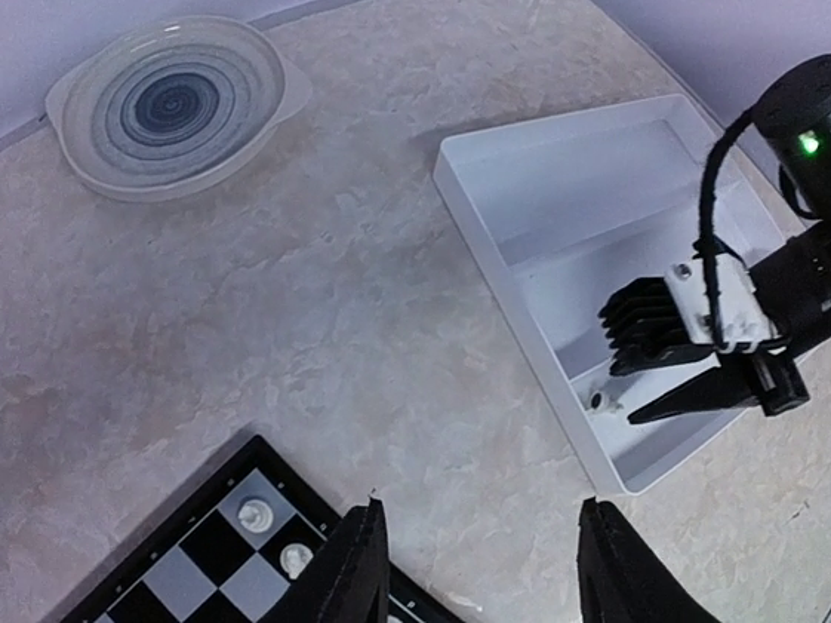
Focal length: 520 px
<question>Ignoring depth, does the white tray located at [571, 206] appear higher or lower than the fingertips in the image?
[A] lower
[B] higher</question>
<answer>B</answer>
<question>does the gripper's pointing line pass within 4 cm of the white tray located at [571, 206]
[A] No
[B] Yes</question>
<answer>A</answer>
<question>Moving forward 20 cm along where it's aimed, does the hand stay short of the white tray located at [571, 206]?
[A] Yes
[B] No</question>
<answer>A</answer>
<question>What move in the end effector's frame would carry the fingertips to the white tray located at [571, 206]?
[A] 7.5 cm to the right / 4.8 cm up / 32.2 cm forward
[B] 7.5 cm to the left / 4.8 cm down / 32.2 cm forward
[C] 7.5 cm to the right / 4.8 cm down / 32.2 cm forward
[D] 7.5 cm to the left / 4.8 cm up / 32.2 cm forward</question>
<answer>C</answer>
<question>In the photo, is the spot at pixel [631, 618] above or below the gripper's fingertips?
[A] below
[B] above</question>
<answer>A</answer>
